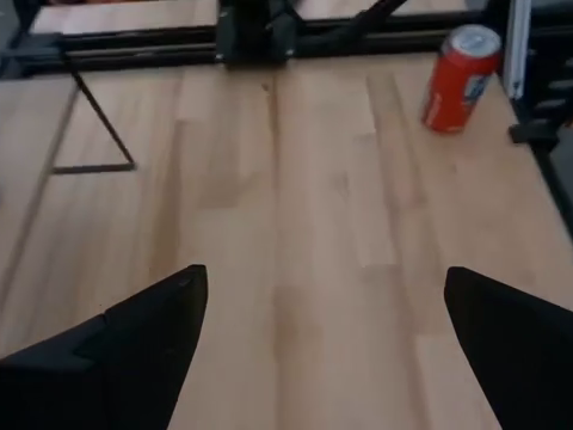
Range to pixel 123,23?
Approx. 682 millimeters.
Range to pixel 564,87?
Approx. 657 millimeters.
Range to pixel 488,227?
Approx. 441 millimeters.
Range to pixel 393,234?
Approx. 444 millimeters.
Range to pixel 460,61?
Approx. 423 millimeters.
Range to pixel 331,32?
Approx. 595 millimeters.
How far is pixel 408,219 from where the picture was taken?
Approx. 453 millimeters.
